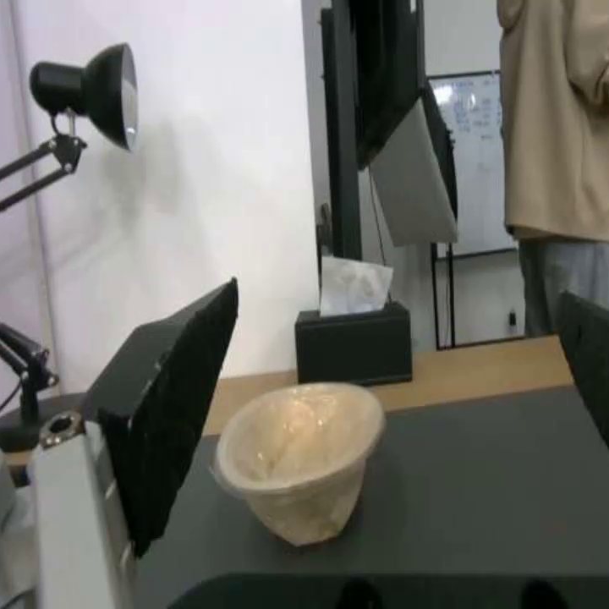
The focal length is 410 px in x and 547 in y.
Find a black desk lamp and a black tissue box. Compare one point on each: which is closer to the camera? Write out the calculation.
Black desk lamp: at (100, 91), depth ≈ 61.2 cm
Black tissue box: at (362, 349), depth ≈ 70.4 cm
Compare the depths: 61.2 < 70.4
Answer: black desk lamp
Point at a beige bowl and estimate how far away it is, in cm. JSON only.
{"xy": [294, 451], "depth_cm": 43.9}
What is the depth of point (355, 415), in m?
0.44
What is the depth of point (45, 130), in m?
0.78
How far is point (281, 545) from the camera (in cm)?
36.2
